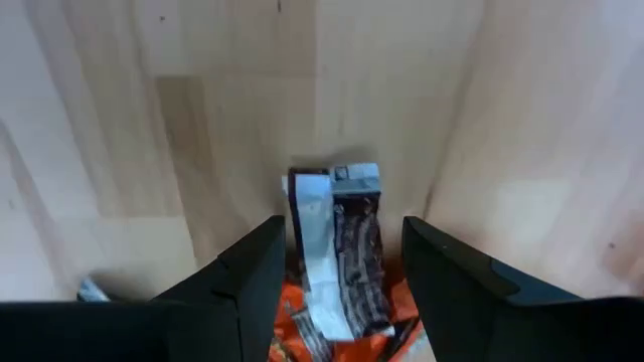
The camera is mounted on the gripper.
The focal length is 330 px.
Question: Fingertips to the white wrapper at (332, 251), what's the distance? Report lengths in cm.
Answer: 1.1 centimeters

